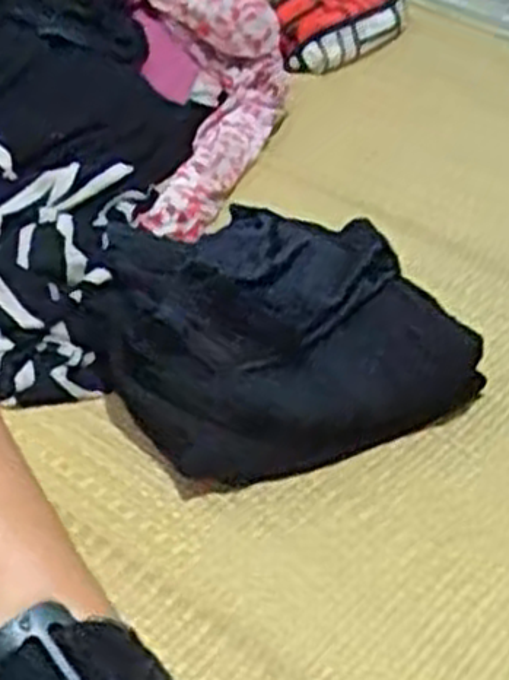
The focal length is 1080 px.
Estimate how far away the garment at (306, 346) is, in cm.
77.4
